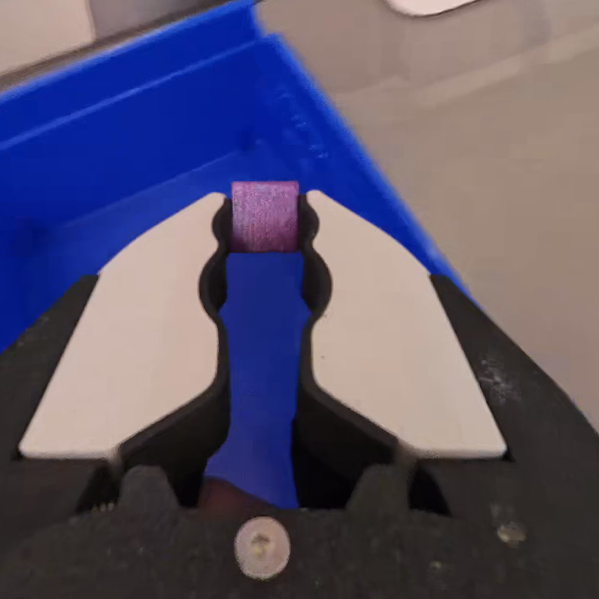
Operator: What's the depth to the surface at (98,203)?
Robot: Around 29.7 cm.
Operator: What's the distance to the surface at (591,375) from the camera position?
Robot: Around 24.8 cm.
Operator: What's the depth of the surface at (23,490) in this frame?
Robot: Around 6.0 cm.
Operator: Depth to the surface at (59,357), please.
Robot: Around 7.5 cm.
Operator: What's the camera's distance to the surface at (348,388)?
Robot: Around 7.5 cm.
Operator: How far does the camera sit from the surface at (243,552)?
Robot: Around 5.4 cm.
